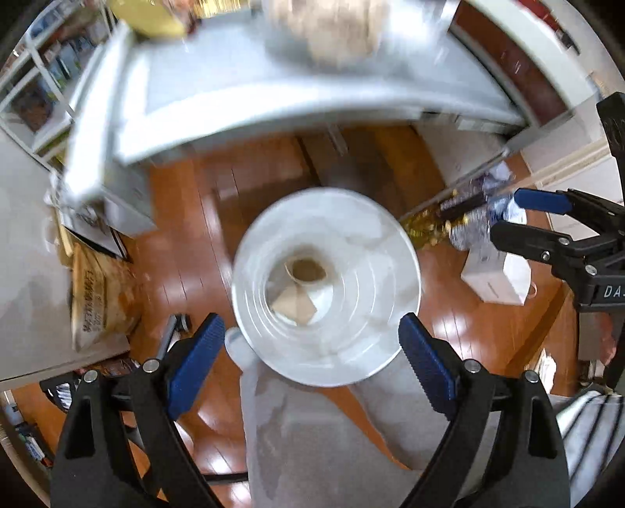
The spot at pixel column 329, row 385 is at a depth of 28.4 cm.
The distance between the camera and the spot at pixel column 167, row 385 comes out to 6.0 cm.
Along the camera's viewing axis, the spot at pixel column 336, row 195 is 34.2 cm out.
From the lens, the spot at pixel column 495, row 232 is about 11.1 cm away.
